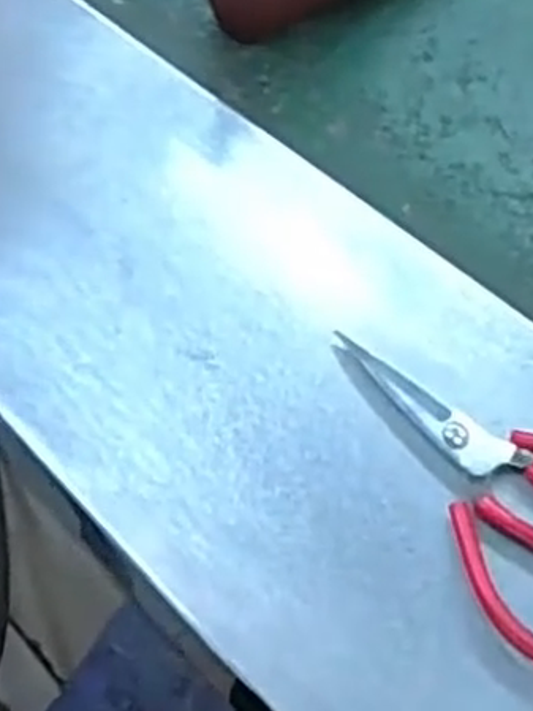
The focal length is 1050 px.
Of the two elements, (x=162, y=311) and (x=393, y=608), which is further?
(x=162, y=311)

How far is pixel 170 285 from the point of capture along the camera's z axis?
1.942 ft

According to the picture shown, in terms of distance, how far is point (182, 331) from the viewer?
0.579 metres

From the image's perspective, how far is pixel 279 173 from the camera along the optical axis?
626 millimetres

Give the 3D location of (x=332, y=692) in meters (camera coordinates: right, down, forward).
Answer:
(0.029, 0.143, 0.473)

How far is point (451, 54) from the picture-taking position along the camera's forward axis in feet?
2.307

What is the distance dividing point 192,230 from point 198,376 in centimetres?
9.4

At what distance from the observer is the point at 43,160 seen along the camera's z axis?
645 millimetres

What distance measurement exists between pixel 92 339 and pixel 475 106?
29.6 cm

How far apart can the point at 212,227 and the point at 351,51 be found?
0.194m

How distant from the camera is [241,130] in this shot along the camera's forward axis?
0.650m

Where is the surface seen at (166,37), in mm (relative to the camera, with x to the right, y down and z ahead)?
(-70, -223, 721)

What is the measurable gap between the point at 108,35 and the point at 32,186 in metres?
0.129

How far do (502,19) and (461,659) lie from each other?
0.442m

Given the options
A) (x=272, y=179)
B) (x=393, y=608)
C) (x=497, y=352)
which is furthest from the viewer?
(x=272, y=179)

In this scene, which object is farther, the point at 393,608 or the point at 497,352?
the point at 497,352

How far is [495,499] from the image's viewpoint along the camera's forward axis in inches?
19.94

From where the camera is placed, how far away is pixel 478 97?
0.683 metres

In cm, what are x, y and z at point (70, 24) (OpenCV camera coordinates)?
(-13.4, -22.5, 69.8)

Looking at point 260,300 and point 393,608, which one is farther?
point 260,300

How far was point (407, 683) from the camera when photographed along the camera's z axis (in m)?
0.475

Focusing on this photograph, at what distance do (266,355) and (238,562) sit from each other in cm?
11.3

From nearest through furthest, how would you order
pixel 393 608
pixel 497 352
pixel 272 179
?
pixel 393 608, pixel 497 352, pixel 272 179
